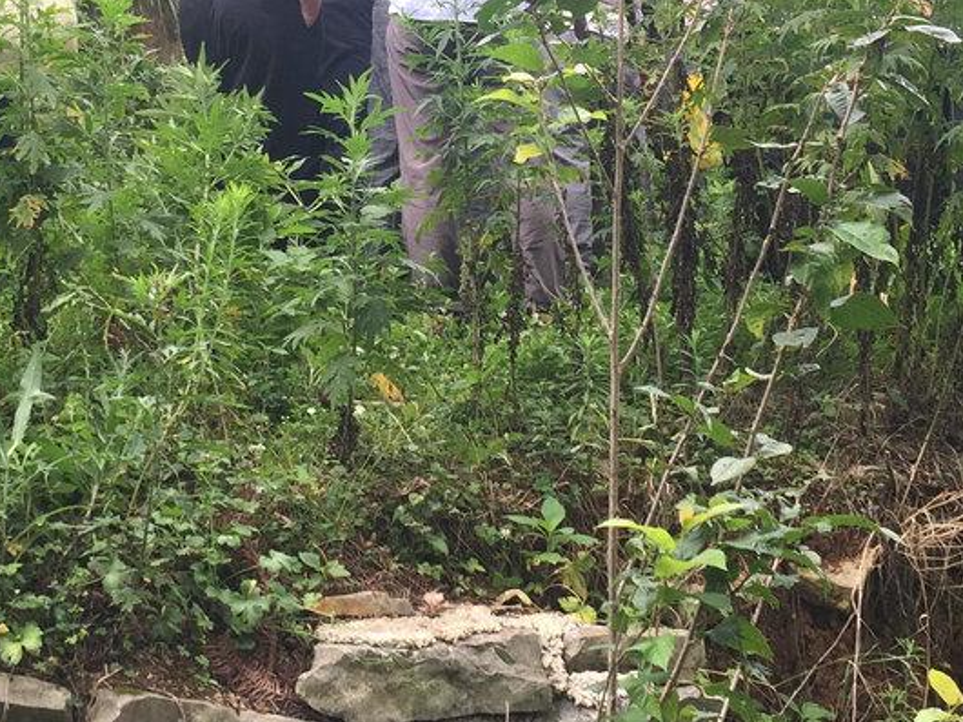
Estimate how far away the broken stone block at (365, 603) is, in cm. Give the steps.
Edge pixels: (312, 609), (415, 604)
Real size ≈ 21.9 cm
Size in pixels = √((415 - 312)² + (609 - 604)²) = 103 px
Focal length ≈ 1610 px
Depth = focal length · real size / size in pixels = 1610 · 21.9 / 103 = 342.3 cm
